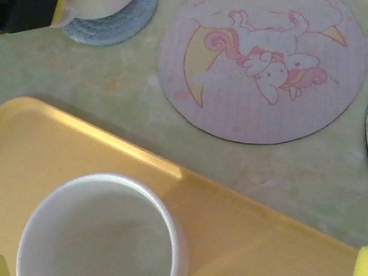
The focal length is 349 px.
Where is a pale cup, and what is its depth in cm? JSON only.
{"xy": [98, 259], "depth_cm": 24.5}
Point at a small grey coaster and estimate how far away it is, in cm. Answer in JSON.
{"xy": [126, 16], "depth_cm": 34.7}
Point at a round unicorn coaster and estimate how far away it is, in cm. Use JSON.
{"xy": [262, 60], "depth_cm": 30.7}
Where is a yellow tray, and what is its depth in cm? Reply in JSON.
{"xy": [271, 274], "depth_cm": 24.1}
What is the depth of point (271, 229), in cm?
25.2
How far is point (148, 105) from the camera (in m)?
0.311
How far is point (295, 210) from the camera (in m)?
0.257
